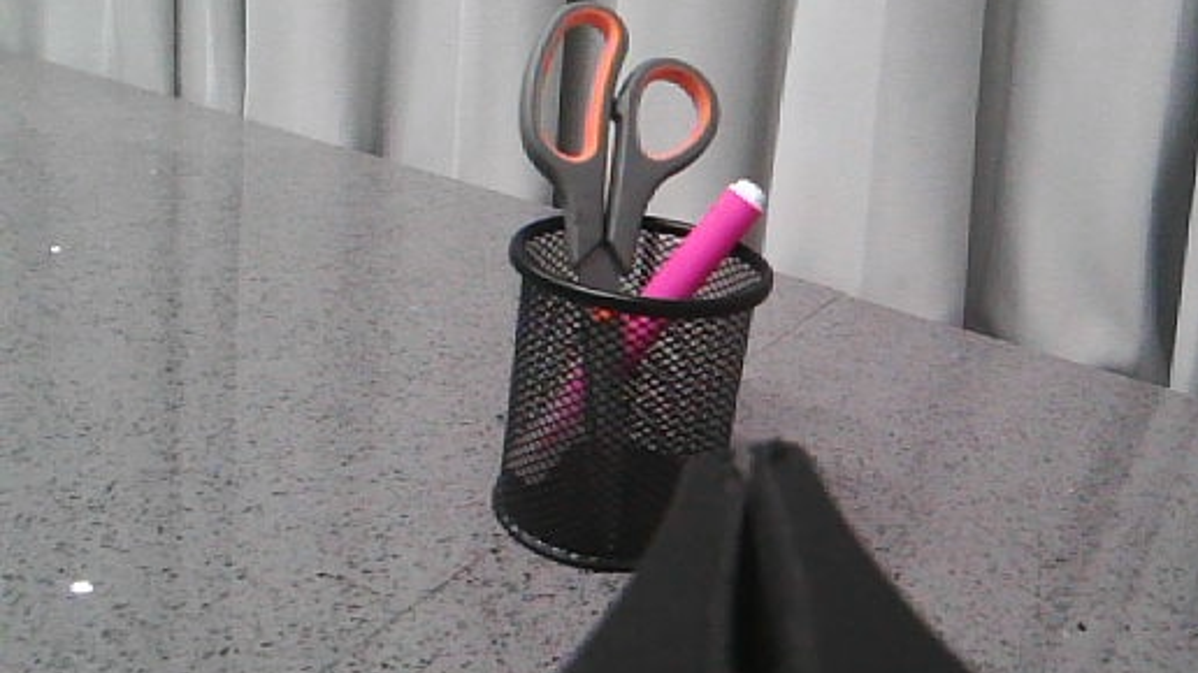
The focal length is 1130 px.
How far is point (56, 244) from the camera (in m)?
0.56
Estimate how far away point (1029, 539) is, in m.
0.43
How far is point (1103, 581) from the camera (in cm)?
41.2
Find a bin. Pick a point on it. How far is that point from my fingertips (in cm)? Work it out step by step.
Where the fingertips would meet: at (758, 535), depth ≈ 11.7 cm
Bin: at (621, 391), depth ≈ 35.7 cm
Ahead = object depth - fingertip depth = 35.7 - 11.7 = 24.0 cm
Right of the fingertips ≈ -4.2 cm
Down from the fingertips ≈ 2.0 cm
Distance = sqrt(ahead^2 + right^2 + down^2) = sqrt(24.0^2 + (-4.2)^2 + 2.0^2) = 24.4 cm
